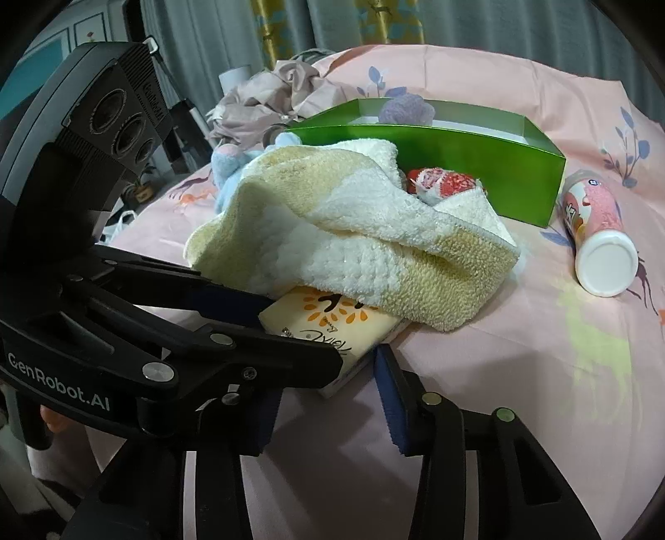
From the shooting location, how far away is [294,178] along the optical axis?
15.3 cm

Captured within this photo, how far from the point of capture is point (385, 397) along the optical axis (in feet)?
0.30

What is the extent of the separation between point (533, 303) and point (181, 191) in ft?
1.48

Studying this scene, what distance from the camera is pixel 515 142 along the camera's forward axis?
13.3 centimetres

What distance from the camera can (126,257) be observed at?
0.349 feet

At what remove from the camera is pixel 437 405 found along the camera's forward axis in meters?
0.07

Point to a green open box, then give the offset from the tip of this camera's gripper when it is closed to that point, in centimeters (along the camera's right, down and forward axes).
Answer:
(478, 166), offset (11.8, -13.1, 3.5)

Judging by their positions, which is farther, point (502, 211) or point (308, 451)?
point (502, 211)

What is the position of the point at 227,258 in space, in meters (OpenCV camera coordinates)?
(-0.064, -0.016, 0.150)

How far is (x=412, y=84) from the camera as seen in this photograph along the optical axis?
38.8 centimetres

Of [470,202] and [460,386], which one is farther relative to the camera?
[470,202]

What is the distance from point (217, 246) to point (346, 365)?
11.4cm

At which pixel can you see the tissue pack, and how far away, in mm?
(328, 328), 110 mm

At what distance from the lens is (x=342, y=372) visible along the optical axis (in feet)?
0.33

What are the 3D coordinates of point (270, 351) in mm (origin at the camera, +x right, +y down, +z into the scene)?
(-19, 21, 78)

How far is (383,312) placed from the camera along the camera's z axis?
0.11 meters

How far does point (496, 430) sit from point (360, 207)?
10.0 centimetres

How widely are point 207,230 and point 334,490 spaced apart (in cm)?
18.4

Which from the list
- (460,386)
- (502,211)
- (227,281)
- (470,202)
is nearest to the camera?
(460,386)

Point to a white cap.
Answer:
(594, 237)
